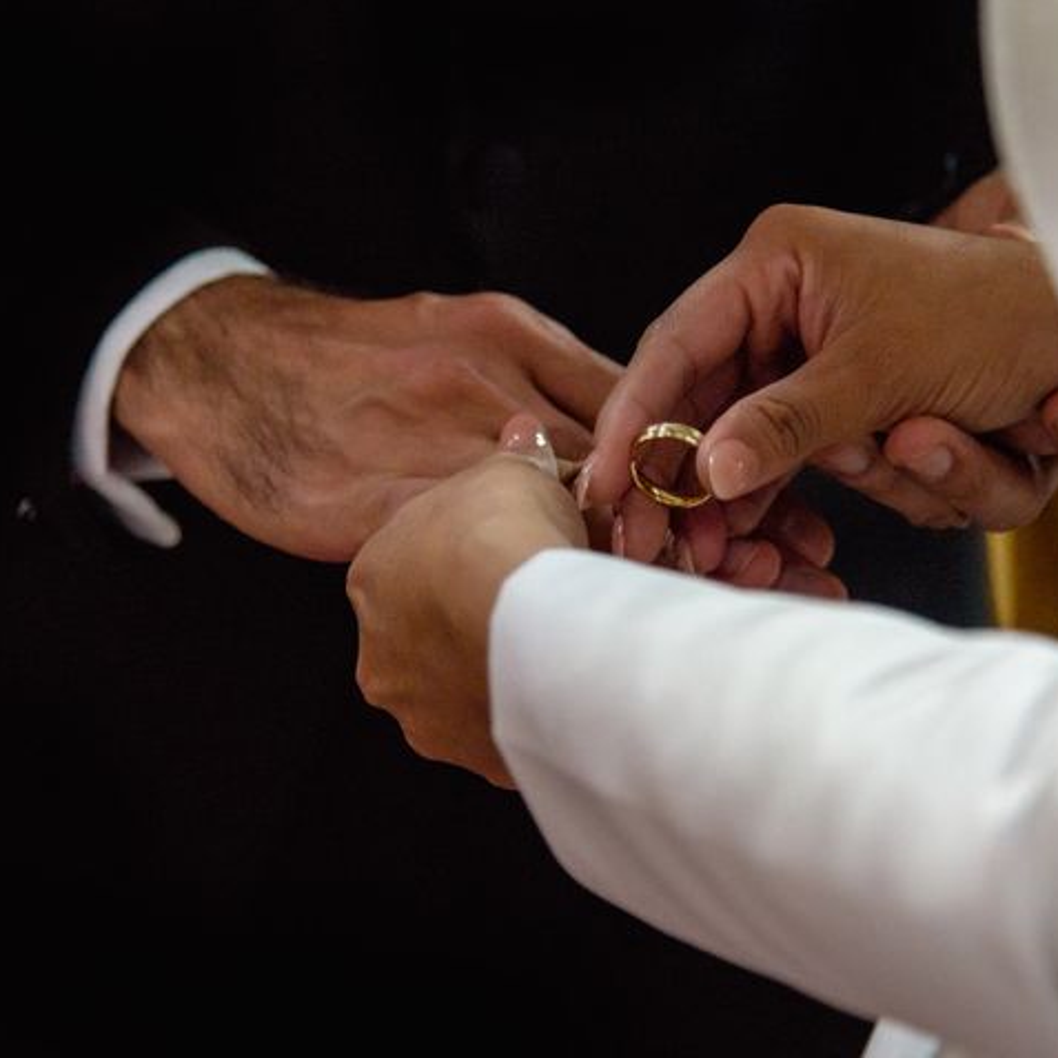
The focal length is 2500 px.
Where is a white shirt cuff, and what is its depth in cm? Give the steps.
Location: (103, 387)
Edges: (107, 502), (187, 256)
Span in the image = √((187 − 107)² + (502 − 256)²) = 259 px
Actual span ≈ 7.3 cm
Depth = focal length × actual span / span in the image = 2500 × 7.3 / 259 = 70.5 cm
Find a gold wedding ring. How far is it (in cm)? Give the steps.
Location: (653, 486)
Edges: (659, 422), (670, 506)
Span in the image = √((670 − 659)² + (506 − 422)²) = 85 px
Actual span ≈ 2.2 cm
Depth = focal length × actual span / span in the image = 2500 × 2.2 / 85 = 64.7 cm
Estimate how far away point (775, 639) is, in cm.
46.4
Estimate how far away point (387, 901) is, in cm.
75.7
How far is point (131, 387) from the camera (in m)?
0.70
